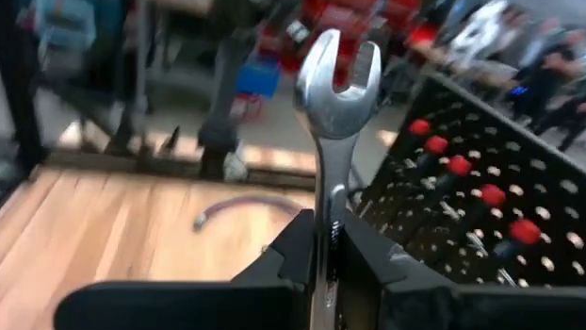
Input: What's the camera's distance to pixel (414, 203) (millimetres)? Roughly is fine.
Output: 298
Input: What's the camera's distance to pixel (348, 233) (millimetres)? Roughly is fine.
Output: 83
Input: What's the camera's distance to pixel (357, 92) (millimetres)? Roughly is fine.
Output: 92
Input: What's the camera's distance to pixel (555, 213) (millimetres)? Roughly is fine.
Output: 210
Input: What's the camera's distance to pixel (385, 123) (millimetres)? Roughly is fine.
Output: 3782
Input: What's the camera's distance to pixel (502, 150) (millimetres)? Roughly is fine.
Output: 255
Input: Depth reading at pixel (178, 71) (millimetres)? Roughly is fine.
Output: 2534
